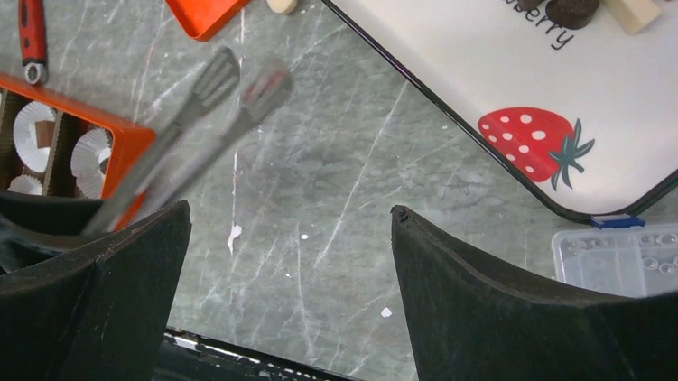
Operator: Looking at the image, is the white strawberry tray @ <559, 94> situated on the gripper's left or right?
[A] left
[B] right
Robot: [B]
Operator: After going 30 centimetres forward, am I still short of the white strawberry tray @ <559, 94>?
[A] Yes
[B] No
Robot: [B]
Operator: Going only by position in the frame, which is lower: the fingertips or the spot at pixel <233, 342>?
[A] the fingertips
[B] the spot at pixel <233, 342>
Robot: [B]
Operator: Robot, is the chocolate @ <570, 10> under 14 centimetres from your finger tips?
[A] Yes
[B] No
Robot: [B]
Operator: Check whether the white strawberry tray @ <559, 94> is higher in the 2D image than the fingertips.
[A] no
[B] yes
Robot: [B]
